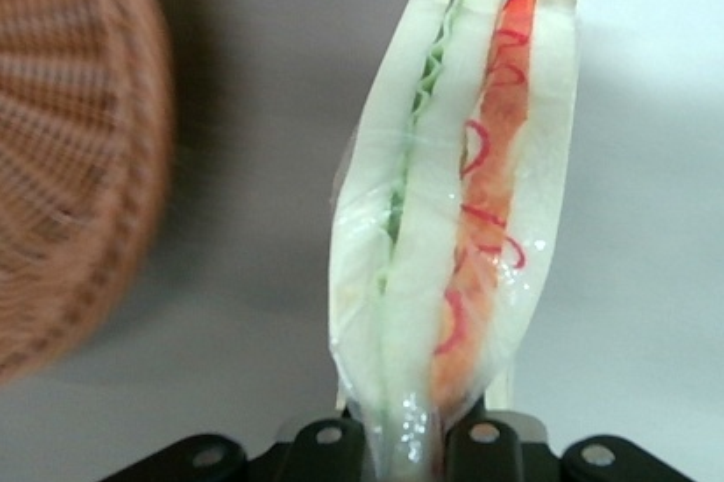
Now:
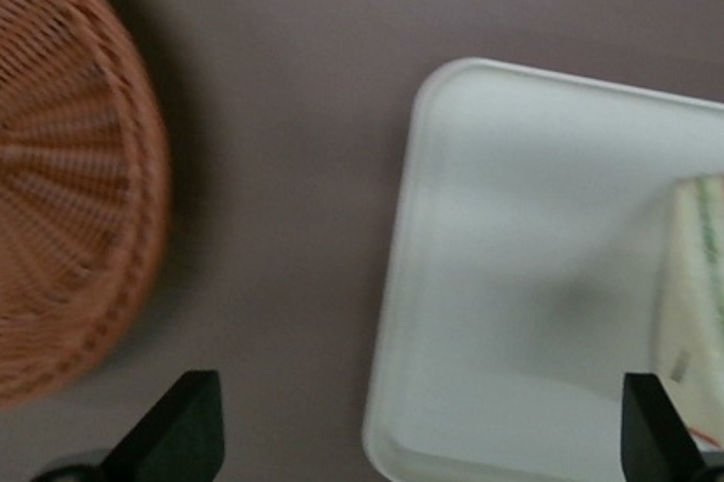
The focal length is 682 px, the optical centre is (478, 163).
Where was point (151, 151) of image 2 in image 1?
[144, 52]
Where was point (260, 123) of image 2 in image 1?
[294, 22]
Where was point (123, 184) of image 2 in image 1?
[111, 104]
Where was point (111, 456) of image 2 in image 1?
on the gripper
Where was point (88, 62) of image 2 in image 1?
out of view
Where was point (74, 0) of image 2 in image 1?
out of view
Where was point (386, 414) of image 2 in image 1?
hidden
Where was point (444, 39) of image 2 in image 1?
out of view
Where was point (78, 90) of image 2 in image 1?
out of view
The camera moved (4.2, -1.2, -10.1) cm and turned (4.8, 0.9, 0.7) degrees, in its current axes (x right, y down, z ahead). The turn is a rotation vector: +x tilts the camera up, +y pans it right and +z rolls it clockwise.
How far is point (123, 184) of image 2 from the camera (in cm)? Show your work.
Same point in image 1: (111, 104)
Lens distortion: small
With the camera's turn undone = (111, 104) rotated by (-4.8, -0.9, -0.7) degrees = (98, 166)
Disparity in x = 98 - 123 = -25 px
Pixels from centre = 98 - 478 = -380 px
Depth = (focal length * move right - pixels from centre * move ahead) / disparity = (682 * 4.2 - (-380) * (-10.1)) / (-25) = (2864.4 - 3838) / (-25) = -973.6 / (-25) = 38.9 cm
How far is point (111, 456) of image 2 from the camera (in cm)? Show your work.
Same point in image 1: it moves with the camera, so can't triangulate
Estimated depth ≈ 11.3 cm
